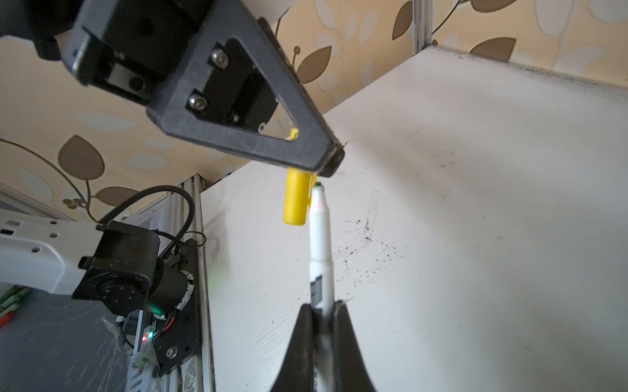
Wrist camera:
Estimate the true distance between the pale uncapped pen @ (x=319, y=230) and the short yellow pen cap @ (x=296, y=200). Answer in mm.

21 mm

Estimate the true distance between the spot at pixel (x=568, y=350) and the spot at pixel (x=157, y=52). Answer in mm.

369 mm

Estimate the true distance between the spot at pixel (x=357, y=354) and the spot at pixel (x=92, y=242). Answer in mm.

337 mm

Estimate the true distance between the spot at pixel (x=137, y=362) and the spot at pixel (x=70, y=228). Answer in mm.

193 mm

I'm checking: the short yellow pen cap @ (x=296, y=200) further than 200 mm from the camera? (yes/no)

No

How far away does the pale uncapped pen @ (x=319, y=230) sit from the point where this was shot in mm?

85 mm

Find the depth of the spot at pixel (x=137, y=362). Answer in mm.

304 mm

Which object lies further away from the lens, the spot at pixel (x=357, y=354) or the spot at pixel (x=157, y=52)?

The spot at pixel (x=157, y=52)

